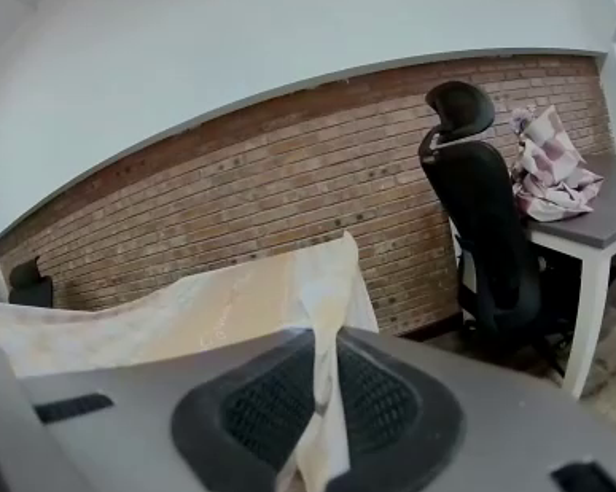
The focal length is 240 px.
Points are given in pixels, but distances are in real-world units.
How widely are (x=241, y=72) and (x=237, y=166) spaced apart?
0.44 meters

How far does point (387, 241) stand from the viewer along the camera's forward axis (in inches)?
45.78

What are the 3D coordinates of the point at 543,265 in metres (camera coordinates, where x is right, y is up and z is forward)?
(0.738, -0.089, 0.572)

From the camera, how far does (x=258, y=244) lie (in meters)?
1.22

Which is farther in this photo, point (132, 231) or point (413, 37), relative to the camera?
point (132, 231)

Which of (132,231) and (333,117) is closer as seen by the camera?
(333,117)

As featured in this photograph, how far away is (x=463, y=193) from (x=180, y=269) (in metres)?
1.40

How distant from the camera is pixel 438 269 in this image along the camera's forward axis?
118.6 cm

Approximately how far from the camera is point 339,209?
1.14m

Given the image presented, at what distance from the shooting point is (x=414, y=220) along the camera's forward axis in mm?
1125

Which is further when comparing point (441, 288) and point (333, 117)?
point (441, 288)

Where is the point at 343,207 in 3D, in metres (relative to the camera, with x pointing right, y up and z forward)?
(0.168, 0.182, 1.137)

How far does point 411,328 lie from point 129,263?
5.589 ft

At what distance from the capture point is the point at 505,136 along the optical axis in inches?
38.11

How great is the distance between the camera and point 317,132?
3.455ft

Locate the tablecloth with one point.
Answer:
(194,317)

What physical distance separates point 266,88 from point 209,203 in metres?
0.63

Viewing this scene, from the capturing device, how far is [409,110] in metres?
0.99
